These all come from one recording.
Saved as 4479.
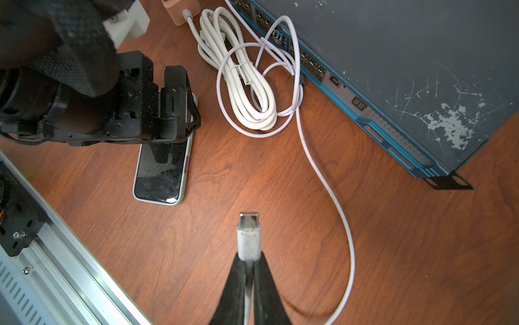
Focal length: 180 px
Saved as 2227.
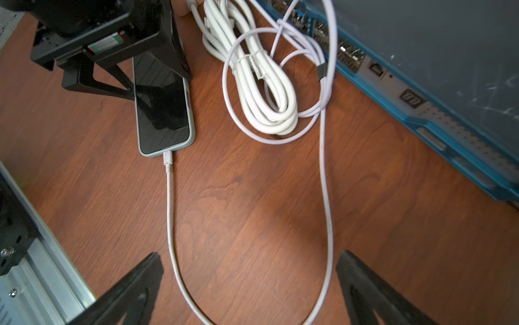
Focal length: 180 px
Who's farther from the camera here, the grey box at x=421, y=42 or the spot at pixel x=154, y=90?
The spot at pixel x=154, y=90.
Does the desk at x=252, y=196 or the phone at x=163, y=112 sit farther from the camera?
The phone.
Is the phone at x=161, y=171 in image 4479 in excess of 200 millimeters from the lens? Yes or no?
Yes.
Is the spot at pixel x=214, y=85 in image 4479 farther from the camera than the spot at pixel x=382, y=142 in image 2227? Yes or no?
Yes.
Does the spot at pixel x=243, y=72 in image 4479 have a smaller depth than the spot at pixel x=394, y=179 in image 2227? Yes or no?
No.
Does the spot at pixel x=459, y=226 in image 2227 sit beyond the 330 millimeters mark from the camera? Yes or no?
No.
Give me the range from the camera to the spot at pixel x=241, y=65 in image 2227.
About 185 millimeters.
